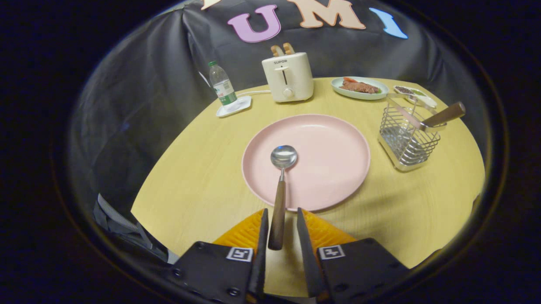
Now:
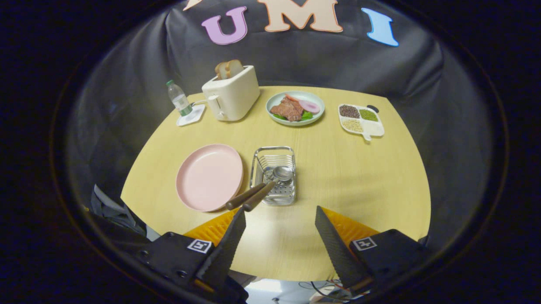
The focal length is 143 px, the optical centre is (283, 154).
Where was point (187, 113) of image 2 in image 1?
[231, 100]
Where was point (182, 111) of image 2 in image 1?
[225, 98]
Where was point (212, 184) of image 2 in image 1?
[311, 163]
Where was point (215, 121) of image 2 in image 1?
[273, 105]
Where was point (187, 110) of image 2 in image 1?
[232, 97]
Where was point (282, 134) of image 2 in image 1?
[365, 107]
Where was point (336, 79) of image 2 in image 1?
[374, 70]
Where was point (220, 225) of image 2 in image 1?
on the gripper
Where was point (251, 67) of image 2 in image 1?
[305, 52]
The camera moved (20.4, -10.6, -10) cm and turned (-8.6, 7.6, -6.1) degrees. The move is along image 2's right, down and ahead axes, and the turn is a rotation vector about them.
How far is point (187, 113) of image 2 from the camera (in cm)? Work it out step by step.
In image 1: (231, 100)
Lens distortion: too large to triangulate
Estimated depth ≈ 50.2 cm
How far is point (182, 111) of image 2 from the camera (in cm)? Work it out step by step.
In image 1: (225, 98)
Lens distortion: too large to triangulate
Estimated depth ≈ 48.3 cm
